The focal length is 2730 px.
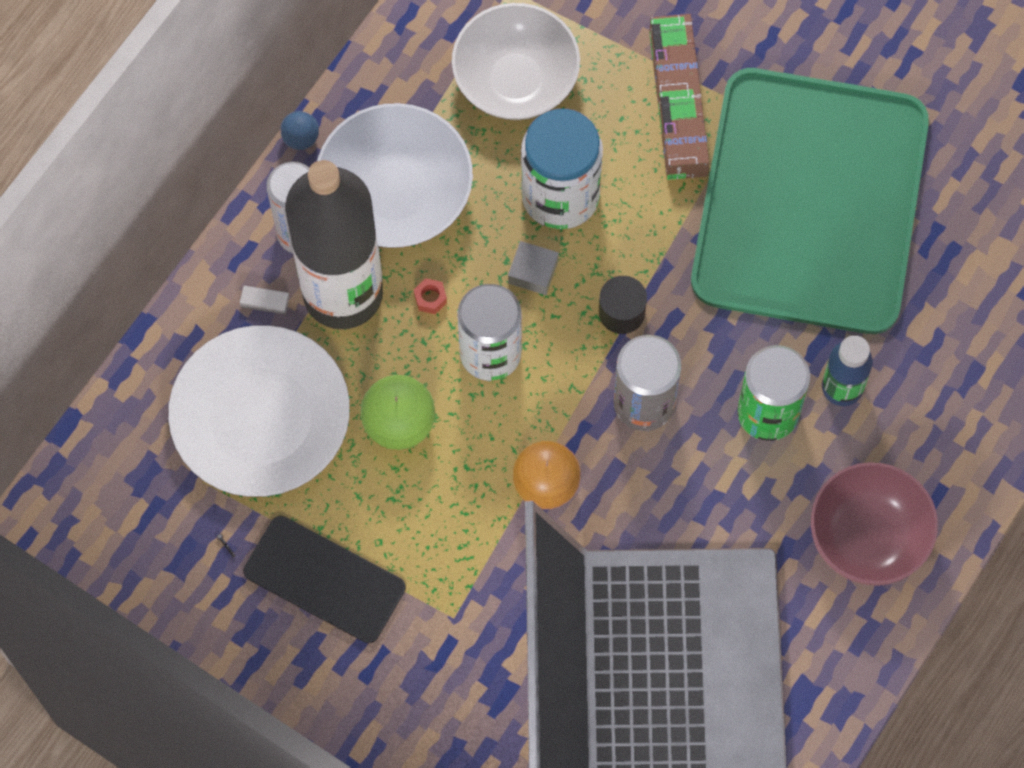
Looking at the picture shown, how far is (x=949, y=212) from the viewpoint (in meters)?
2.991

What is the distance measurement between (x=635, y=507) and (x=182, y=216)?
2.269ft

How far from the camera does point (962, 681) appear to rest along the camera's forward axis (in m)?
3.610

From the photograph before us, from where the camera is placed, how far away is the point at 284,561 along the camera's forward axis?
9.350ft

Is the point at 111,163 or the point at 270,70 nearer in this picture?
the point at 111,163

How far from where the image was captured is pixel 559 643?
106.86 inches

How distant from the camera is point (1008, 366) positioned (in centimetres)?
293.0

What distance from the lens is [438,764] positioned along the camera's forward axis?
2.785 meters

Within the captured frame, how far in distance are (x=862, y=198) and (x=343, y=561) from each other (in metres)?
0.697

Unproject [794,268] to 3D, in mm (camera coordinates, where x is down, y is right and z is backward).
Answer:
(-126, 307, -2966)

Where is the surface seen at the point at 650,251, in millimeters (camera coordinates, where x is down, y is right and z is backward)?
(-145, 151, -2976)

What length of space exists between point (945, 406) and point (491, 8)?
0.666 meters

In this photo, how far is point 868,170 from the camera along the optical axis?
3.005m

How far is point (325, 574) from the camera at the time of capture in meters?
2.845

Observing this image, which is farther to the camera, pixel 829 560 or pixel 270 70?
pixel 270 70

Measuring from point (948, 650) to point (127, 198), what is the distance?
1302mm

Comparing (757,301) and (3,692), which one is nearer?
(757,301)
